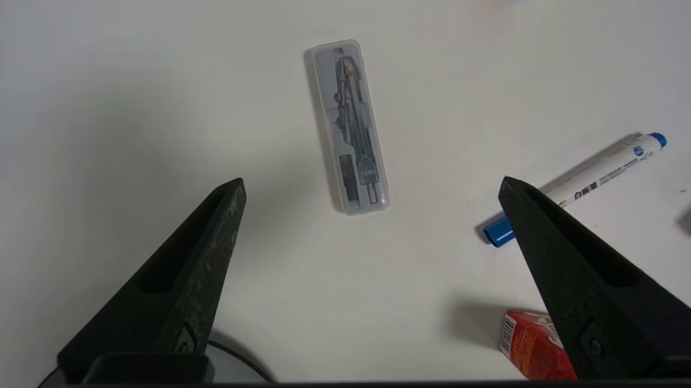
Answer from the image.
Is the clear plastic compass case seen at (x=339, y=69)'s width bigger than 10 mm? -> yes
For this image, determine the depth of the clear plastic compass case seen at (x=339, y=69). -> The clear plastic compass case seen at (x=339, y=69) sits about 258 mm away.
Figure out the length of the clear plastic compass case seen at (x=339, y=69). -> Around 132 mm, longest side.
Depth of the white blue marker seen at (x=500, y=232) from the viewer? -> Approximately 259 mm.
